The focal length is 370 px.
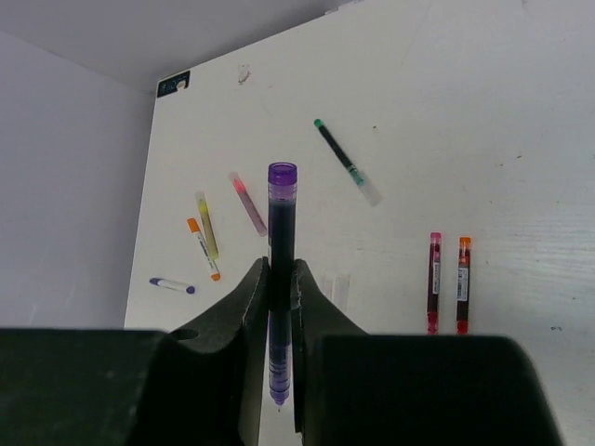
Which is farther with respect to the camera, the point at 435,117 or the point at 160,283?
the point at 160,283

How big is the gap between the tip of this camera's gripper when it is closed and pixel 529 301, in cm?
25.6

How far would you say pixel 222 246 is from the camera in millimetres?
554

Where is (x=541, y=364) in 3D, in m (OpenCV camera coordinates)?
(0.197, 0.110, 0.291)

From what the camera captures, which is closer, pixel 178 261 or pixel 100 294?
pixel 178 261

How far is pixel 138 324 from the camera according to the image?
0.68 metres

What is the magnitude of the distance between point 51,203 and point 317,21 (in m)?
0.55

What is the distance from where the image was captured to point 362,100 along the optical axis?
431mm

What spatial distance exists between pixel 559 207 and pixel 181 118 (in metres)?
0.60

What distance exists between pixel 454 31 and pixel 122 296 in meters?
0.74

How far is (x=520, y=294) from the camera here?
1.006 ft

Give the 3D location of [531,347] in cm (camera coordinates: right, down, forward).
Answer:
(19.3, 9.8, 29.7)

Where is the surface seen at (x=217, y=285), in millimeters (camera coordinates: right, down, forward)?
(-122, 87, 552)

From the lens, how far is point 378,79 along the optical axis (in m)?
0.42

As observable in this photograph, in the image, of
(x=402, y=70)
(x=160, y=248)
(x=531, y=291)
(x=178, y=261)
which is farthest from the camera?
(x=160, y=248)

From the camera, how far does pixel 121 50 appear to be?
63.2 centimetres

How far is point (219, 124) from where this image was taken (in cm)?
59.6

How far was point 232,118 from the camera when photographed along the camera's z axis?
1.896ft

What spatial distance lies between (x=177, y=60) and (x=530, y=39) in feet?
1.82

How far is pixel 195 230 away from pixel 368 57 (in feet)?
1.19

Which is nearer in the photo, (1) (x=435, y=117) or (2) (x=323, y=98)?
(1) (x=435, y=117)

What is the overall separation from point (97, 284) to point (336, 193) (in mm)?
549

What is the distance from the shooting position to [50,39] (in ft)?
2.01

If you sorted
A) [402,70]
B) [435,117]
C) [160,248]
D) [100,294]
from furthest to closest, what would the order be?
[100,294] → [160,248] → [402,70] → [435,117]

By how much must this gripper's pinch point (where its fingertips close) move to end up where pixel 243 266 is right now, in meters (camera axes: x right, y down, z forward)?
(-0.072, 0.037, 0.372)

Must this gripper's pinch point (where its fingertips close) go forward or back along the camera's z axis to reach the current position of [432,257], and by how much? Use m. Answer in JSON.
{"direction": "forward", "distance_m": 0.199}

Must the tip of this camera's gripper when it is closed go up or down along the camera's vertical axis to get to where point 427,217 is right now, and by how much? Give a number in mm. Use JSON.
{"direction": "up", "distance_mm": 27}
